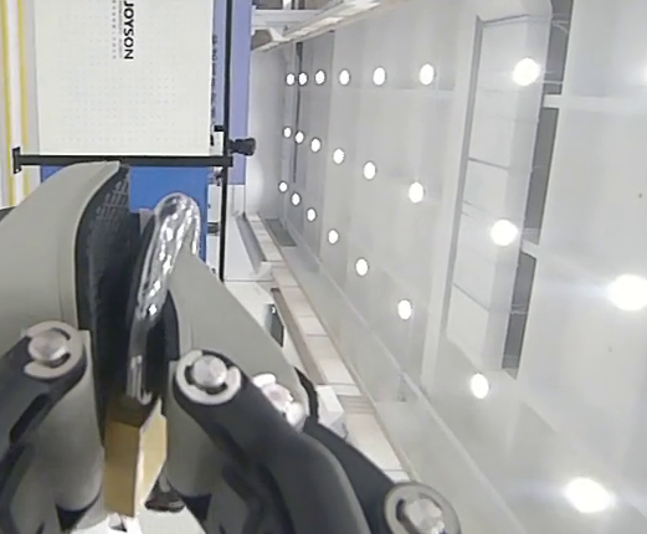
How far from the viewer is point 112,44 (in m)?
2.834

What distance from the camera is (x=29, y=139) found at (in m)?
2.914

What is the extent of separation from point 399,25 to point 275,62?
201.4cm

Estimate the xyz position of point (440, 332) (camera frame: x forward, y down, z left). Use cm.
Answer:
(811.4, 79.5, -139.2)

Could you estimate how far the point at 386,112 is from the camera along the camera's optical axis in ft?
29.412

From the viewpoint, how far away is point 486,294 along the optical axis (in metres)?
7.674

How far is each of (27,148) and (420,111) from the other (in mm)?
6310

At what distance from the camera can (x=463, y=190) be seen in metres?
7.893

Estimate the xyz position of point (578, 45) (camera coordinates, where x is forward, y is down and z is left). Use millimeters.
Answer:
(6645, -2232, -2507)

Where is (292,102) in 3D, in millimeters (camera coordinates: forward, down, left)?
(9851, -2693, 469)

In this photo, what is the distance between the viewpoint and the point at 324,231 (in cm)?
1007.9

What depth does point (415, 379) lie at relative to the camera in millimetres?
8691

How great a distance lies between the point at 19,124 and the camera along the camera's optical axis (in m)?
2.884

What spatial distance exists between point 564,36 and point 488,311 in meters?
3.054

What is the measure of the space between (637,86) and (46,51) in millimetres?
5466

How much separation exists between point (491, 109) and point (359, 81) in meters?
2.509

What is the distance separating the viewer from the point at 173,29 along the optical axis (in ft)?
9.453

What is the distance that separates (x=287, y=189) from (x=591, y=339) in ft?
17.241
